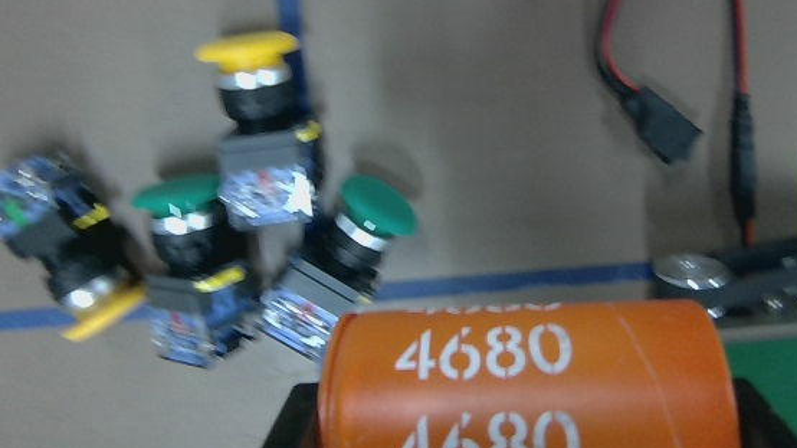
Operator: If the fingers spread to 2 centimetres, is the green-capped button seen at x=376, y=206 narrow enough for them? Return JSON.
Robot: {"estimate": false}
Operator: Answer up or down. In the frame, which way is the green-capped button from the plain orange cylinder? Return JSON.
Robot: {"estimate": "up"}
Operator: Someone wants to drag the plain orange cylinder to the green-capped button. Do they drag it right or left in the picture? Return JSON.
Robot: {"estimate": "left"}
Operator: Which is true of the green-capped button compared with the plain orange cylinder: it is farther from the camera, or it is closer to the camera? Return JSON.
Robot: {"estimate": "farther"}
